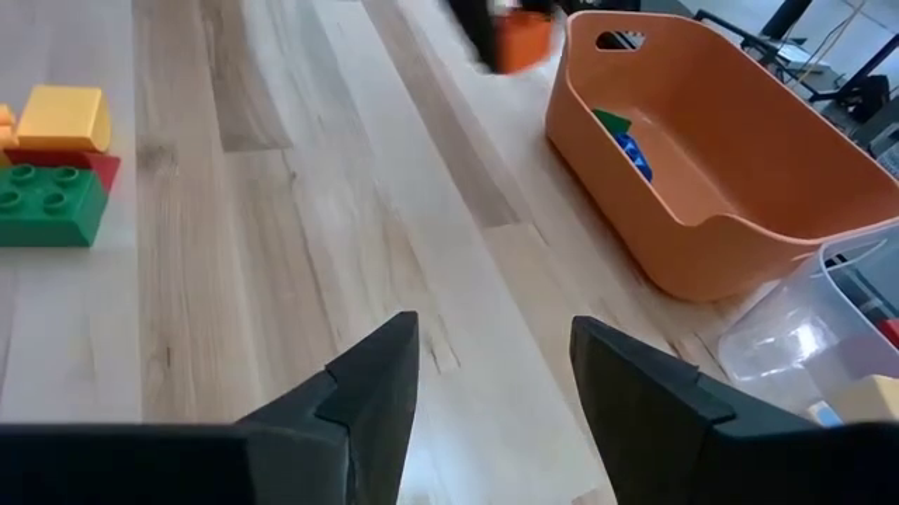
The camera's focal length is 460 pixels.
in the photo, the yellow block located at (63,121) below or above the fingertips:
above
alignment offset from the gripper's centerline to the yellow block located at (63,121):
left: 20 cm / up: 4 cm
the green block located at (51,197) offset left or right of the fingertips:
left: 19 cm
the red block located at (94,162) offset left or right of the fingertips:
left: 19 cm
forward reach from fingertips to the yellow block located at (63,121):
14 cm
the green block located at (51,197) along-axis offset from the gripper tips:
10 cm
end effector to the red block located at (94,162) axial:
13 cm
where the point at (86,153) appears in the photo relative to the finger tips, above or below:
above
